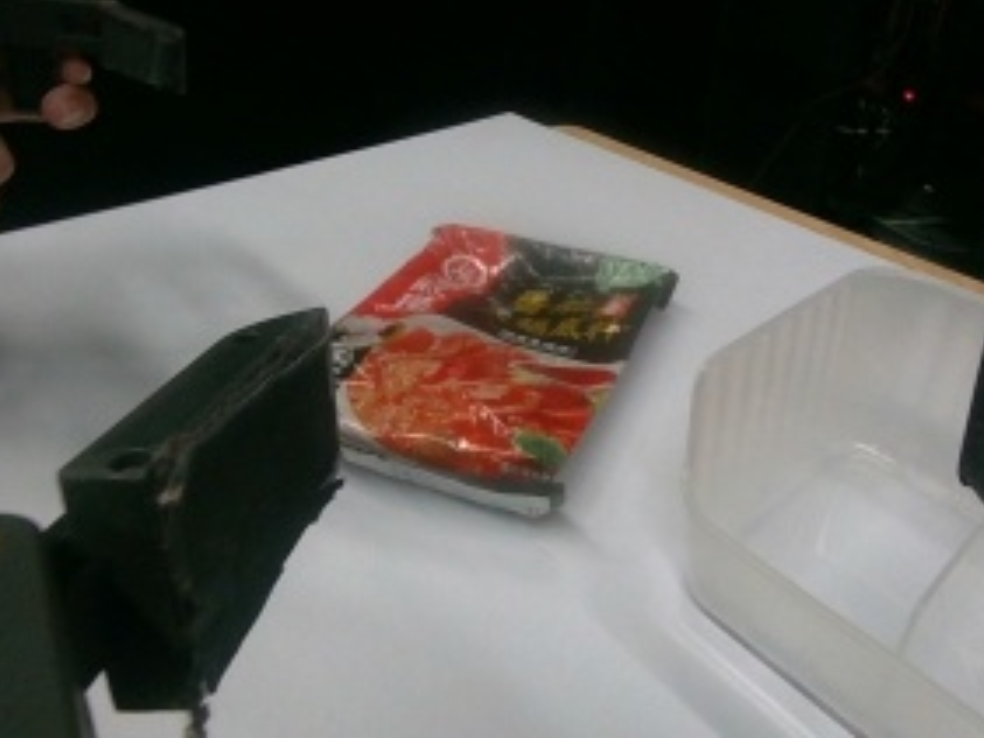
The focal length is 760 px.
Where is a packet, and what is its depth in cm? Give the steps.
Position in the image: (502, 365)
Endpoints: (346, 318), (608, 395)
Size in pixels = sqrt((608 - 346)**2 + (395 - 318)**2) = 273 px
True size ~ 13.5 cm
Distance = focal length * true size / size in pixels = 760 * 13.5 / 273 = 37.6 cm
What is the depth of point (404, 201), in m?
0.582
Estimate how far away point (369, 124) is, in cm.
135.0
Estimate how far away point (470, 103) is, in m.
1.538
